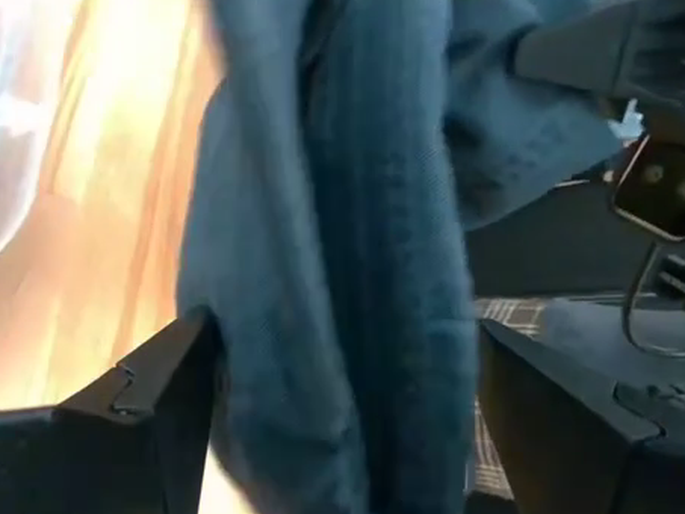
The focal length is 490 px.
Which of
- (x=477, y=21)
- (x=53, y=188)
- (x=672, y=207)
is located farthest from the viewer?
(x=53, y=188)

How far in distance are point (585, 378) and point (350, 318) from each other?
0.04 meters

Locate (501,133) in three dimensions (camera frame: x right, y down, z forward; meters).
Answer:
(0.054, -0.042, 0.168)

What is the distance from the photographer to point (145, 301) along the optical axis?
0.983 feet

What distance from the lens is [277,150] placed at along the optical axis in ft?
0.26

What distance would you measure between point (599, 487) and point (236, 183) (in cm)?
7.1

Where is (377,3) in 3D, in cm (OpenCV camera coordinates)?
(0.6, -4.3, 8.4)

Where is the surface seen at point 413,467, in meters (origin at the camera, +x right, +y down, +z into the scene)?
(0.013, 0.038, 0.088)

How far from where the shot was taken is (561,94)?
165 mm

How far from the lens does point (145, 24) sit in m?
0.32

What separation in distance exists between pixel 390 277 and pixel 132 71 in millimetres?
287

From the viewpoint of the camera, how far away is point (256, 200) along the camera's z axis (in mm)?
84

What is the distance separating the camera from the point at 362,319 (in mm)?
90

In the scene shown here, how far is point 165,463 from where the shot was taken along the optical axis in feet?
0.21

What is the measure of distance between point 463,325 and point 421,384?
0.50 inches

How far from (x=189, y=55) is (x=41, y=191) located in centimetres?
14.4

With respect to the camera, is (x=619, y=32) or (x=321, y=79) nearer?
(x=321, y=79)

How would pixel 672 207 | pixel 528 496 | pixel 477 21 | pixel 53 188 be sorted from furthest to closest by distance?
pixel 53 188, pixel 672 207, pixel 477 21, pixel 528 496

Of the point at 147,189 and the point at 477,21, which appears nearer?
the point at 477,21

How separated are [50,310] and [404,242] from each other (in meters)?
0.24

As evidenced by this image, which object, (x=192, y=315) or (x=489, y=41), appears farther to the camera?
(x=489, y=41)

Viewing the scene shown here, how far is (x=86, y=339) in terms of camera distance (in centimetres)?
26.9

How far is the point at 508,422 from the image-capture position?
0.08m
